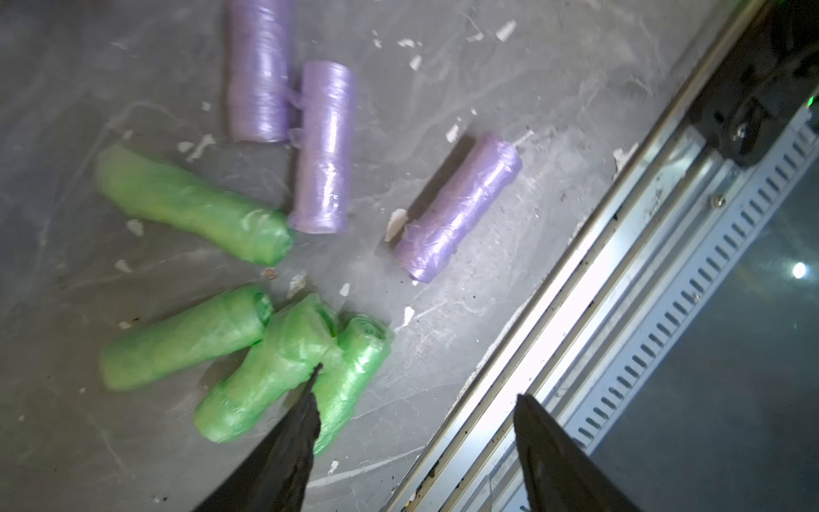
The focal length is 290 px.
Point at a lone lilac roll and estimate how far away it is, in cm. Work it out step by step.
Pixel: (457, 208)
Endpoints: (405, 270), (507, 141)
Size in pixels = √((507 − 405)² + (270 − 141)²) = 164 px
Actual size ≈ 10.4 cm
Distance = focal length × actual size ÷ size in pixels = 290 × 10.4 ÷ 164 = 18.4 cm
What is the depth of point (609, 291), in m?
0.244
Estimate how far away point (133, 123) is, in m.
0.198
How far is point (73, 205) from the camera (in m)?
0.202
